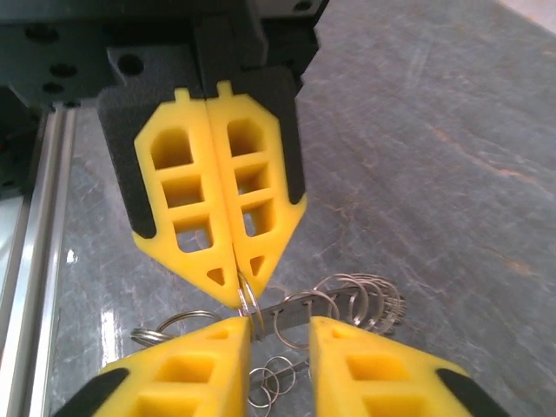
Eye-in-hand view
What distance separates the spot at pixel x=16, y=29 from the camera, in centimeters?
7.7 centimeters from the camera.
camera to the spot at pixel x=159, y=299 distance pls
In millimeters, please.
The camera is 259 millimeters from the spot at pixel x=159, y=299.
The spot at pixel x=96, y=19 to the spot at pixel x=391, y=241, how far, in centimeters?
Straight line: 26.4 centimeters.
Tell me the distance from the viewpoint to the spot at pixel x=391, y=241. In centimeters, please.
29.2 centimeters, roughly.
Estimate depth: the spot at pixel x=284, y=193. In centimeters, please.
Close to 10.4 centimeters.
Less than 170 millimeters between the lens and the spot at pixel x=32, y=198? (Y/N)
N
